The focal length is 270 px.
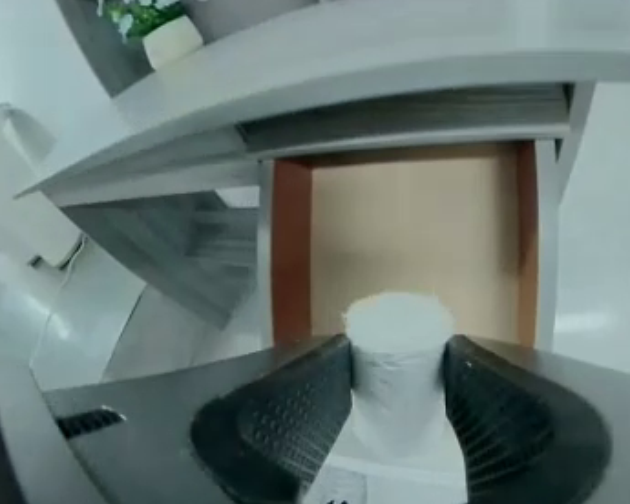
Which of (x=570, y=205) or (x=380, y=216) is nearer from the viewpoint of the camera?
(x=380, y=216)

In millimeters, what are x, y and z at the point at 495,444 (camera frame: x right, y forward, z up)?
(51, 68, -64)

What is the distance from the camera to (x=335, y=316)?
0.242 m

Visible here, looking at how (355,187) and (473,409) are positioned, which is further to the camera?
(355,187)

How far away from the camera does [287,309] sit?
0.756 ft

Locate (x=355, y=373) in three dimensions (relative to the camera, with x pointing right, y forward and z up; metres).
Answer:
(0.015, 0.117, -0.052)

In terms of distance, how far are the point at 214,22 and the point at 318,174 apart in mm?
474

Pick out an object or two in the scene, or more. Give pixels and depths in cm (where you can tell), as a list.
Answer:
- grey desk (428, 28)
- small white bottle (397, 338): 10.5 cm
- open desk drawer (400, 221): 20.6 cm

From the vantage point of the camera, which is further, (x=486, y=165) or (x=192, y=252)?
(x=192, y=252)

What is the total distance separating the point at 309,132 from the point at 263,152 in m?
0.040

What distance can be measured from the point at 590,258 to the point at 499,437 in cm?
76.3

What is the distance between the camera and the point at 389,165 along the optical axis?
0.208 m

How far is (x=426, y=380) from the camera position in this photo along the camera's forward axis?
0.104 m

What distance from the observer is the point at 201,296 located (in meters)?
0.889

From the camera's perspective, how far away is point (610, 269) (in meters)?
0.443

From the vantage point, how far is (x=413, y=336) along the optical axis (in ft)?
0.339

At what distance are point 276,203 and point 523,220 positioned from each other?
178 mm

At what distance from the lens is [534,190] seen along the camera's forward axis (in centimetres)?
12.0
